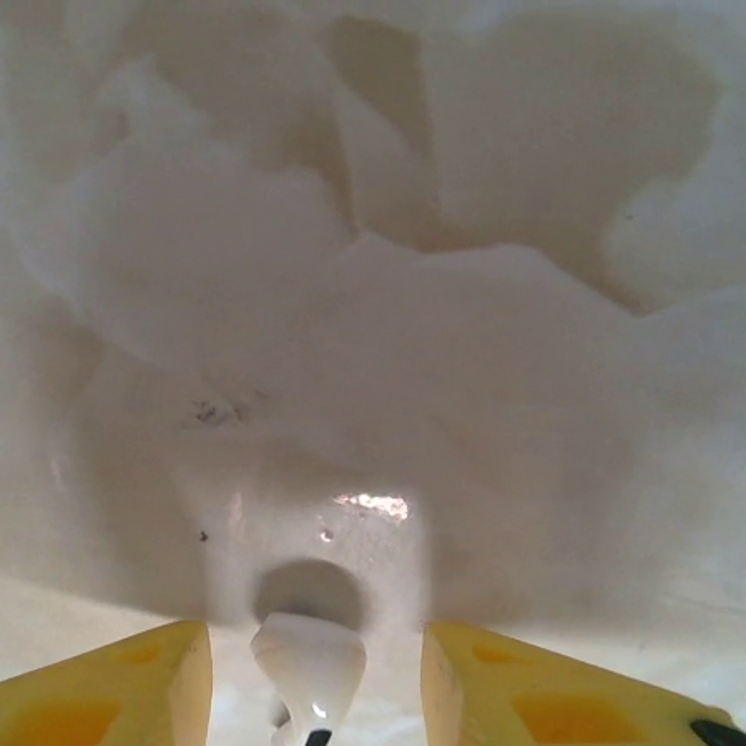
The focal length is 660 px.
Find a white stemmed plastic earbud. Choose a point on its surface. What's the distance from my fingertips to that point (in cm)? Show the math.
Where the fingertips would meet: pixel (317, 652), depth ≈ 9.3 cm
White stemmed plastic earbud: pixel (314, 660), depth ≈ 9.4 cm
Forward = object depth − fingertip depth = 9.4 − 9.3 = 0.1 cm
Right of the fingertips ≈ 0.0 cm
Down from the fingertips ≈ 0.1 cm
Distance = √(forward² + right² + down²) = √(0.1² + 0.0² + 0.1²) = 0.1 cm
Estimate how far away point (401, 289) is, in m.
0.08
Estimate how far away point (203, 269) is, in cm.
7.6
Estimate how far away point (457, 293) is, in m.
0.07
